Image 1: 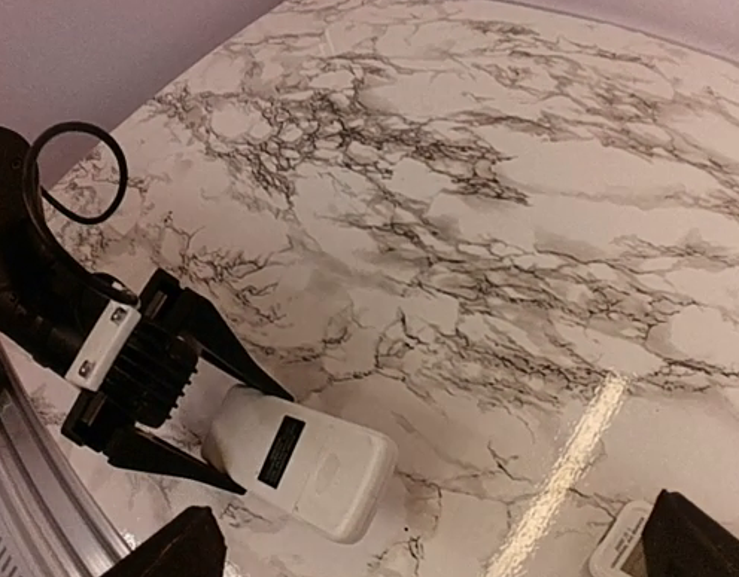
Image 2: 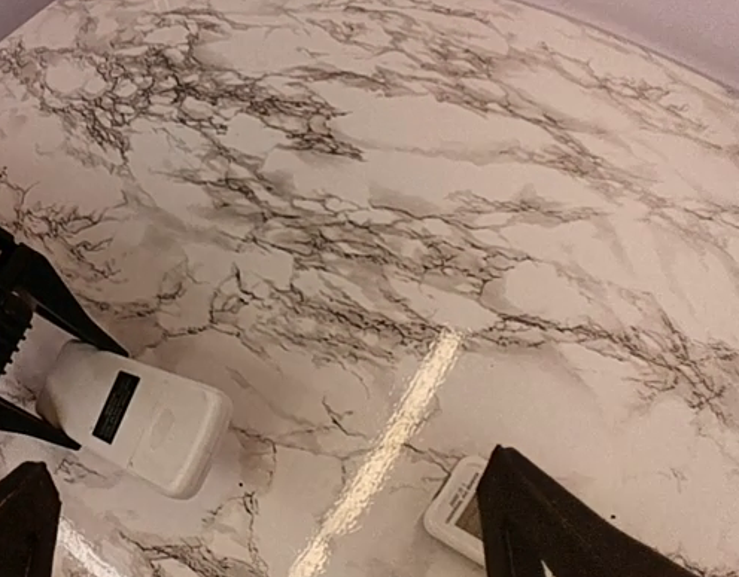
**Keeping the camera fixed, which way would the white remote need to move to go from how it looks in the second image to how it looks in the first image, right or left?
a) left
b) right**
b) right

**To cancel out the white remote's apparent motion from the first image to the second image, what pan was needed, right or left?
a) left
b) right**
a) left

